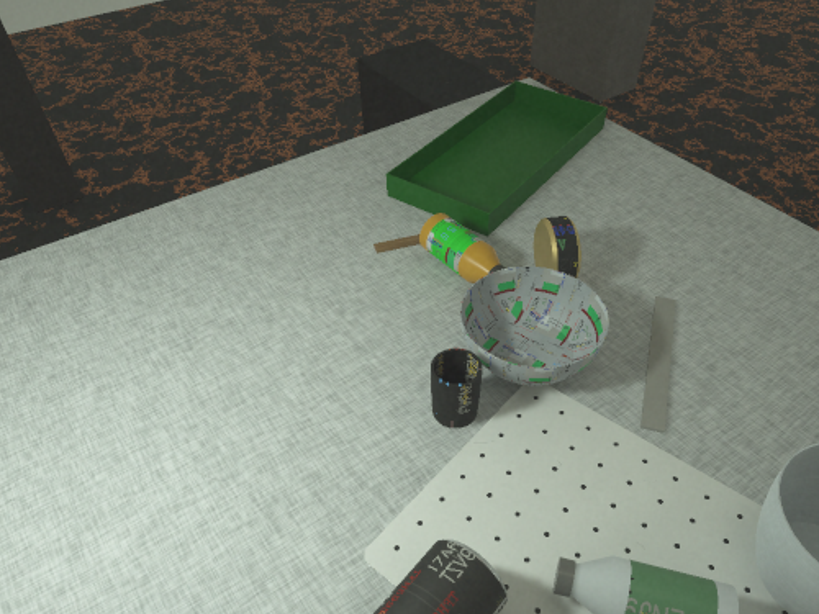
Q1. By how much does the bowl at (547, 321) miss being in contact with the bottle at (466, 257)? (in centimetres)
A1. 2.4

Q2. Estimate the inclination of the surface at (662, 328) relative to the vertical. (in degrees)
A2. 89

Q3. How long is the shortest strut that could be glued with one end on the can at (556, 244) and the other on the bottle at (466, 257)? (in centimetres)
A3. 4.3

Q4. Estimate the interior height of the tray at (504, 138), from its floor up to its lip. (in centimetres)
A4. 3.4

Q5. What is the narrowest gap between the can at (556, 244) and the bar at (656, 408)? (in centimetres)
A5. 10.1

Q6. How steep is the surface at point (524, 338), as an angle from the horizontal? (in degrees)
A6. 0

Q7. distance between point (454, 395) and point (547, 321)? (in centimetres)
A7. 19.6

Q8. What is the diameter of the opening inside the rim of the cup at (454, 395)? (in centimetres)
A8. 4.5

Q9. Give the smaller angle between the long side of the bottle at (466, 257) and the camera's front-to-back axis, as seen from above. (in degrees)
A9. 36

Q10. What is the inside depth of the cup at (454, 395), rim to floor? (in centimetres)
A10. 6.1

